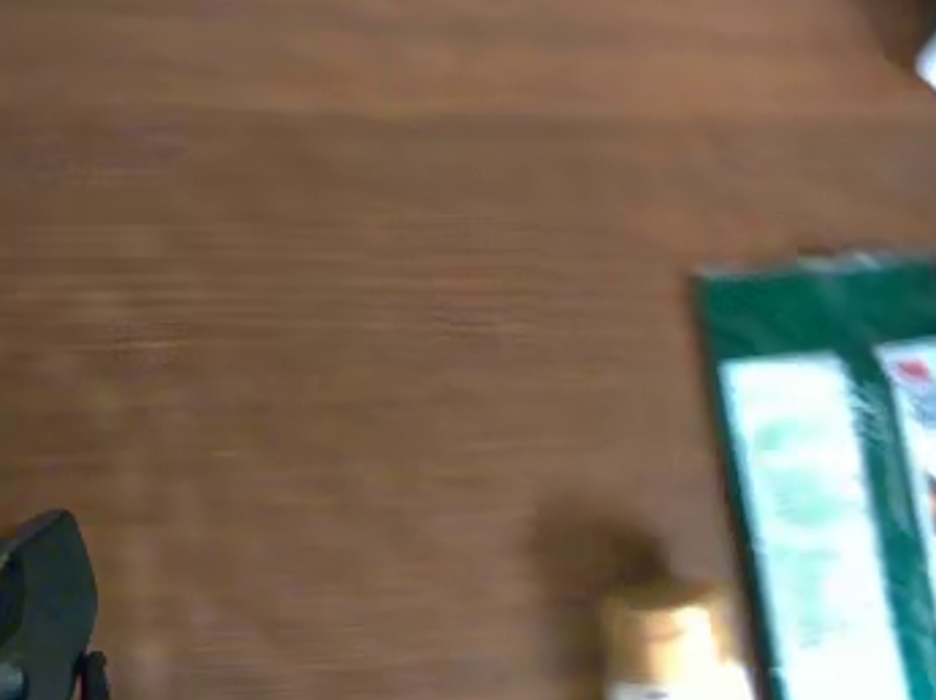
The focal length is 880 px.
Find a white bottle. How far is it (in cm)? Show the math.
Pixel: (679, 674)
Edges: (609, 656), (739, 656)
Size in the image = 739 - 609 = 130 px
True size: about 4.8 cm
Depth = focal length * true size / size in the image = 880 * 4.8 / 130 = 32.5 cm
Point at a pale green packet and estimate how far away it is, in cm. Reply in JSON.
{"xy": [866, 419], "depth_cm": 37.9}
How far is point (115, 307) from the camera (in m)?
0.367
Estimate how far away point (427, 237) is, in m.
0.391
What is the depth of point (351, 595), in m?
0.350
